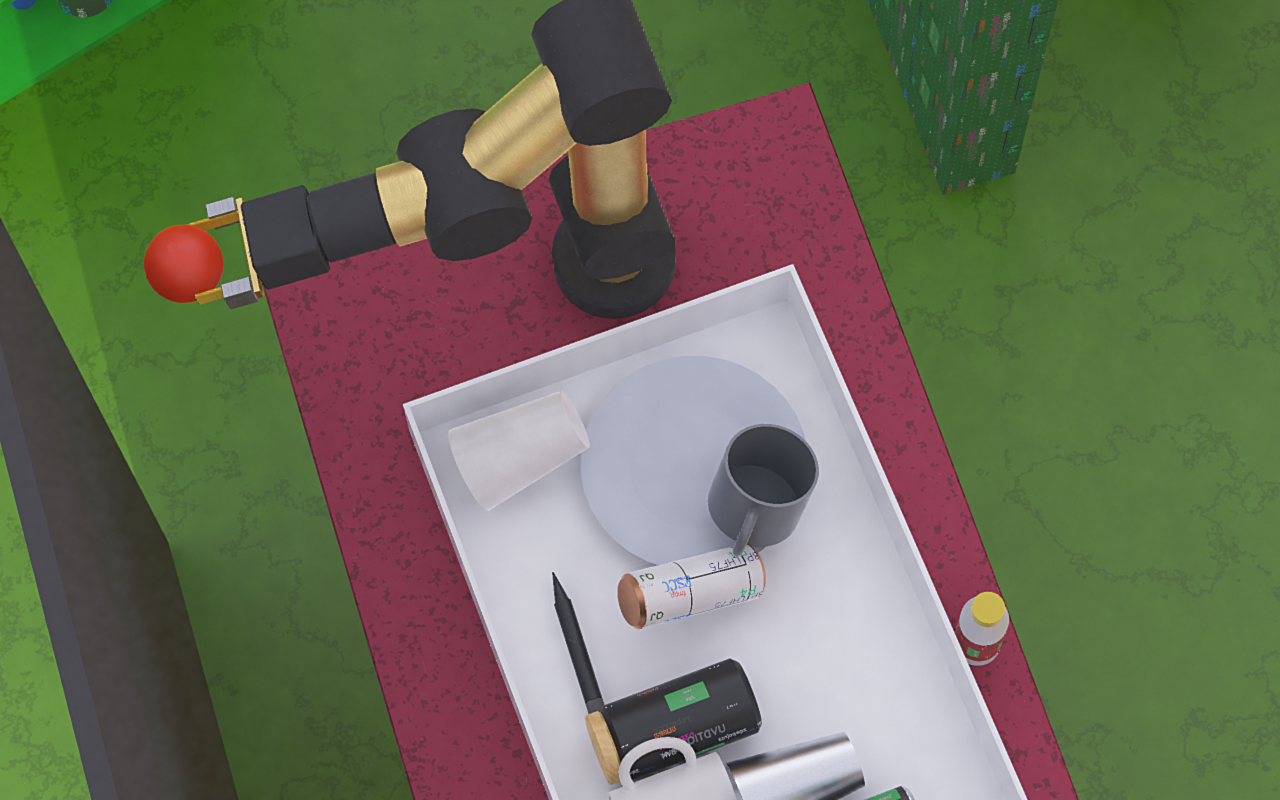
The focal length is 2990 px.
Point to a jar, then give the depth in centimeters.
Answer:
(679,713), 272.8 centimeters

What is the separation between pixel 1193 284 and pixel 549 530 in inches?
49.85

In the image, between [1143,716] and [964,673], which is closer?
[964,673]

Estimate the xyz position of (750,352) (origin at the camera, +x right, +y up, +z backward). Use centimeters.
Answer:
(10.9, 4.7, -293.2)

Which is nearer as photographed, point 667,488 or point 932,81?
point 667,488

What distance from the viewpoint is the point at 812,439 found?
2900 mm

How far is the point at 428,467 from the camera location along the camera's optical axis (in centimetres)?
281.8

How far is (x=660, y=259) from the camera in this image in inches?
115.51

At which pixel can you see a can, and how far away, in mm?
(690, 586), 2759 mm

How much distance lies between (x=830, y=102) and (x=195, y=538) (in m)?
1.000

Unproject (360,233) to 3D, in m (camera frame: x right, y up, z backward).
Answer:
(-0.244, 0.145, -2.608)

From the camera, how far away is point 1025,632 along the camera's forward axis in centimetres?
365.7

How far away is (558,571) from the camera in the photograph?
285.5 centimetres

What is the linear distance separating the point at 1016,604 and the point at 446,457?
3.373 feet

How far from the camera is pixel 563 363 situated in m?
2.885

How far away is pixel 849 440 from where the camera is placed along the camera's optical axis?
2.896 metres

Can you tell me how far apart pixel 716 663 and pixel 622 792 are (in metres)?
0.150

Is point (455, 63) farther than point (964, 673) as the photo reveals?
Yes

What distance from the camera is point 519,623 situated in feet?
9.309
